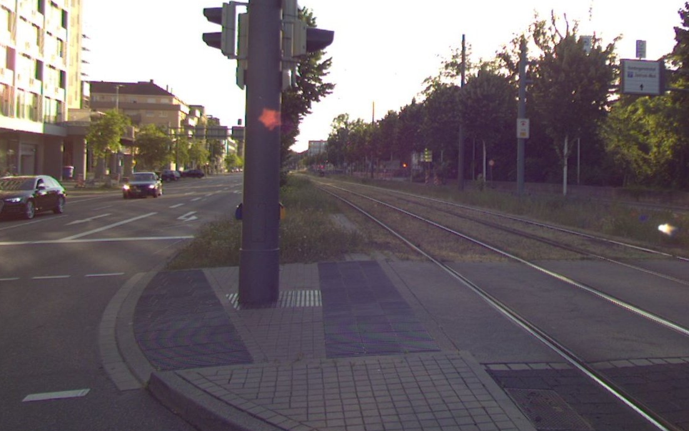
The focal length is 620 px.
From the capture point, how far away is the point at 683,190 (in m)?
36.5

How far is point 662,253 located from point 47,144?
205ft

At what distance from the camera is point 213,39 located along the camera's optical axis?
6.71 metres

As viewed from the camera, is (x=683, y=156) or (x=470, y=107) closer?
(x=470, y=107)

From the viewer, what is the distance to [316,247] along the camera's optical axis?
412 inches

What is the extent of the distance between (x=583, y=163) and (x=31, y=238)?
42685 millimetres

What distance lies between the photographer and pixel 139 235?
15858 millimetres

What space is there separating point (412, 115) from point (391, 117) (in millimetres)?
11122

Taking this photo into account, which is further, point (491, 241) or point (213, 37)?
point (491, 241)

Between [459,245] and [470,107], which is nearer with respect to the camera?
[459,245]

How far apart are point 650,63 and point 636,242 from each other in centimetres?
1918

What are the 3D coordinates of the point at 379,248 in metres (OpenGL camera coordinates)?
(0.64, -0.57, -11.29)

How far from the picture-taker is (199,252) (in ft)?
34.6

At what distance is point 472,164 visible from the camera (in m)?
72.3

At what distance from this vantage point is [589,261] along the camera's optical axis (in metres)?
10.2

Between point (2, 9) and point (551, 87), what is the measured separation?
141 ft

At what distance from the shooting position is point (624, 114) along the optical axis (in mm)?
46347

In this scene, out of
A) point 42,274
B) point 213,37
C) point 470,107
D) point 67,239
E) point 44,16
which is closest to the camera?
point 213,37

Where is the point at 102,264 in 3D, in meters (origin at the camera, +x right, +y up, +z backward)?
(-3.80, -0.72, -10.51)

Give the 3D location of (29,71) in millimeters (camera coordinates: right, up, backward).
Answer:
(-26002, 11748, -54049)

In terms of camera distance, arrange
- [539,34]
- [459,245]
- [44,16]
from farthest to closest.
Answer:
[44,16] → [539,34] → [459,245]

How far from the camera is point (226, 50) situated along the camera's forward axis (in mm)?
6873

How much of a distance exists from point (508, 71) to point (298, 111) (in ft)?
125
